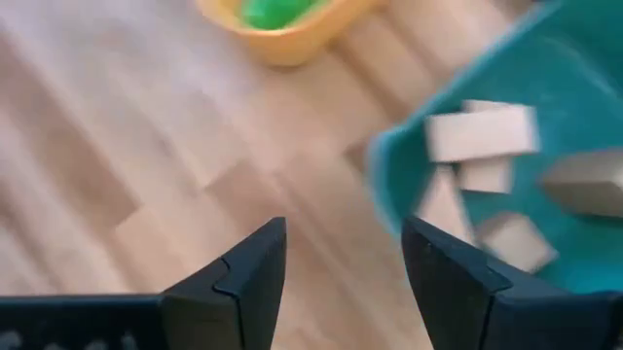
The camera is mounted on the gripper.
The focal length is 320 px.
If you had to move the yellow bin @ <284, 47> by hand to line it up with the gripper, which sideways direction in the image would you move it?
right
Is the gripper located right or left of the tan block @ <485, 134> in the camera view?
left
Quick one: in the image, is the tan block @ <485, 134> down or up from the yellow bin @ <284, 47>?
down
